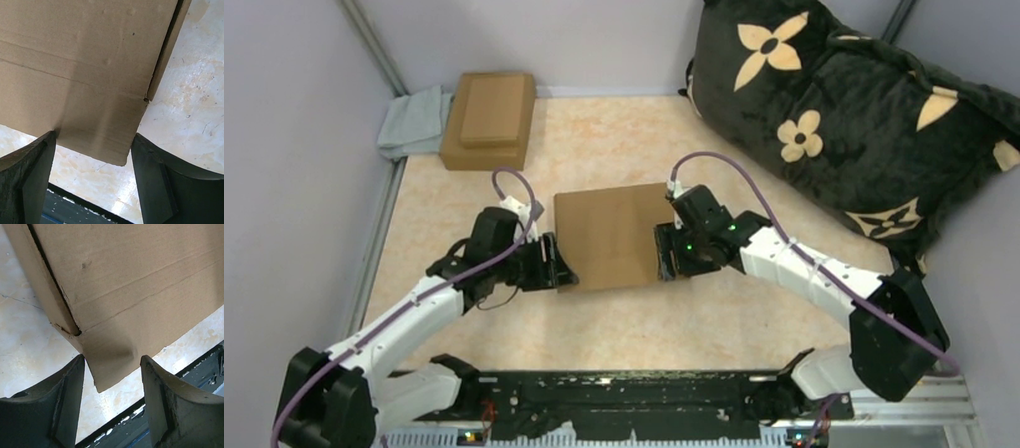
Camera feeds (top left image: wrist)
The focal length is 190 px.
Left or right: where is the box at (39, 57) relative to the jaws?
left
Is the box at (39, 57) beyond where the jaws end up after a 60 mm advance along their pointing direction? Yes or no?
no
